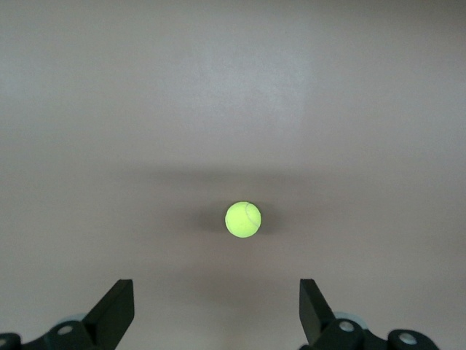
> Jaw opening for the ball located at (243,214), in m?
Approximately 0.061 m
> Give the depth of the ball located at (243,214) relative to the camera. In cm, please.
Approximately 47.3 cm
